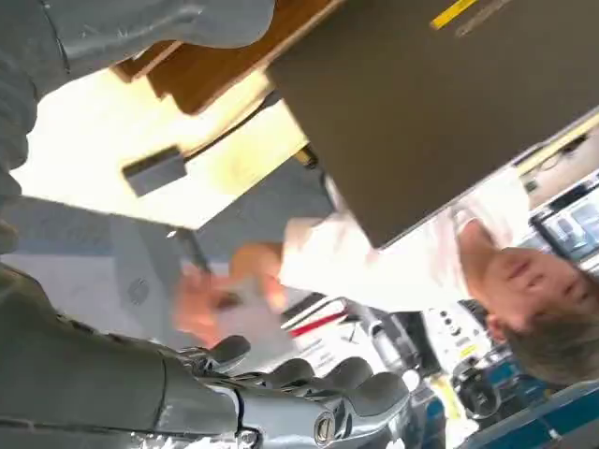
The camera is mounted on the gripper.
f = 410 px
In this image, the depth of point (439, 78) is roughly 0.31 m.
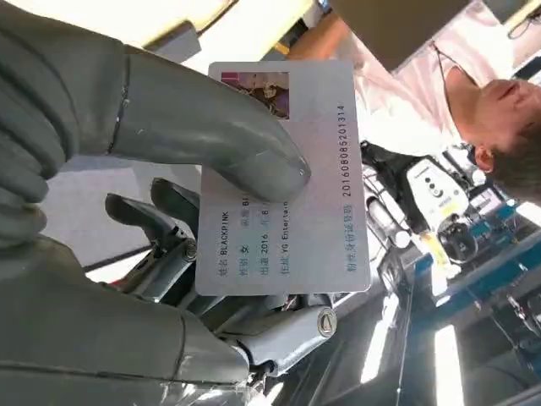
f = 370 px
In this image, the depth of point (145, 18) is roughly 0.43 m.
